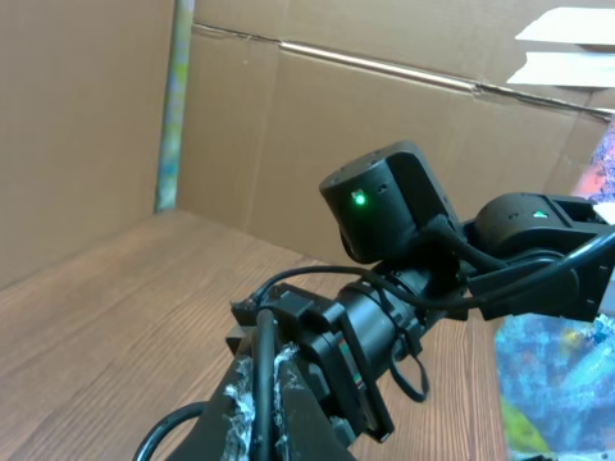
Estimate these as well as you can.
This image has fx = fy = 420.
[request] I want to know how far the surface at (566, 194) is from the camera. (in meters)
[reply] Around 0.775 meters
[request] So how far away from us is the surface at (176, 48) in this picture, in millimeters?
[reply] Around 875 millimeters
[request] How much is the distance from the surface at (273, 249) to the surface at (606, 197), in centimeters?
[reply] Around 64.9 centimeters
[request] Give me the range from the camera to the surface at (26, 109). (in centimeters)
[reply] Around 58.8 centimeters
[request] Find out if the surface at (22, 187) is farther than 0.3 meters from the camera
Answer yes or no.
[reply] Yes
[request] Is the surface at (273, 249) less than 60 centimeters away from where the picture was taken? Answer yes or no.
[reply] No
